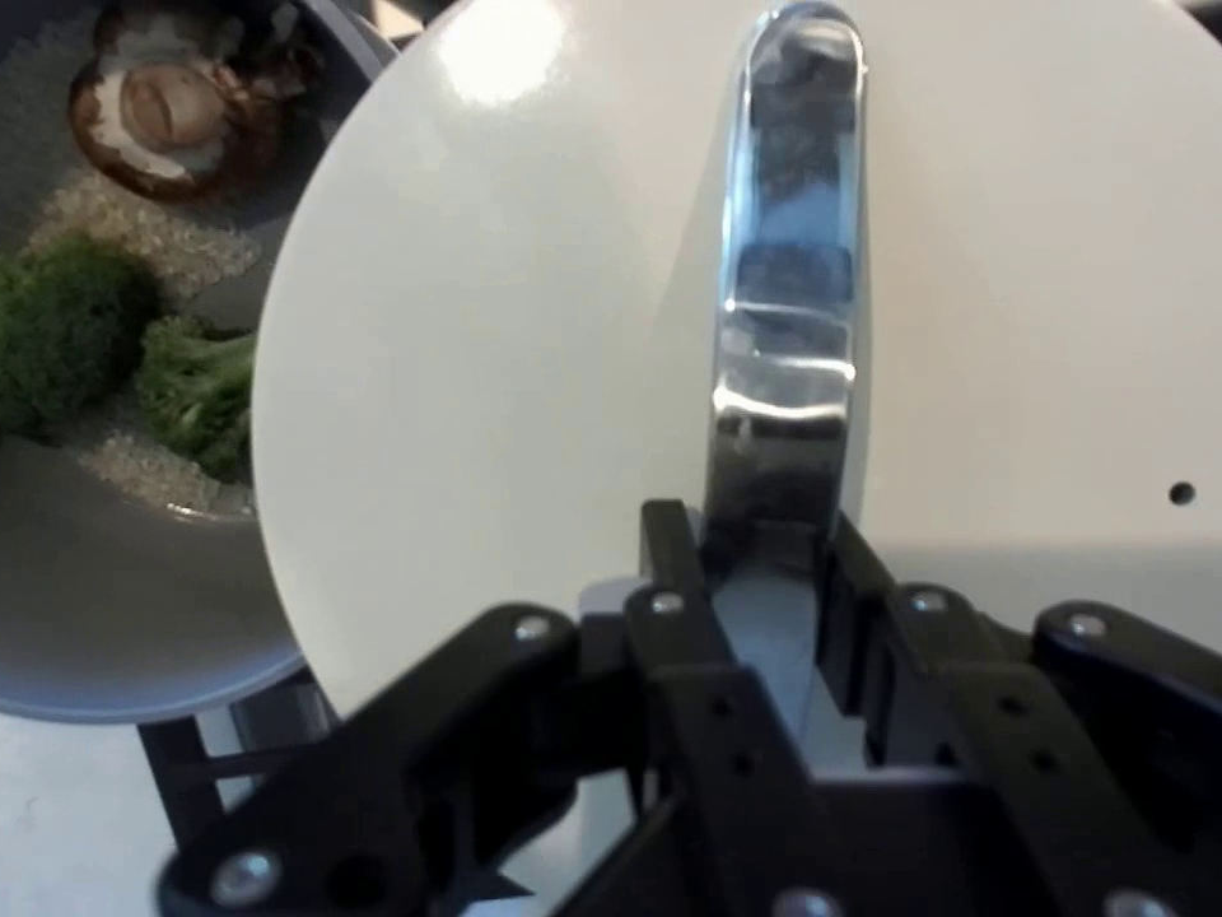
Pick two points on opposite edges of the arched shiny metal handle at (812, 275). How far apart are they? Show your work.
Actual size ≈ 2.3 cm
Endpoints: (722, 269), (862, 279)
Size in the image = sqrt((862 - 722)^2 + (279 - 269)^2) = 140 px
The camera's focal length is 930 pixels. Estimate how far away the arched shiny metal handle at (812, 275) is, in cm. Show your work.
Depth = focal length * actual size / size in the image = 930 * 2.3 / 140 = 15.3 cm
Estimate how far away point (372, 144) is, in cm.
17.5
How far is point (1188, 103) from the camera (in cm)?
15.9
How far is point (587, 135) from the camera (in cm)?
17.2
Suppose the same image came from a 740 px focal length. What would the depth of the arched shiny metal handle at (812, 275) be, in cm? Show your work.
Depth = focal length * actual size / size in the image = 740 * 2.3 / 140 = 12.2 cm
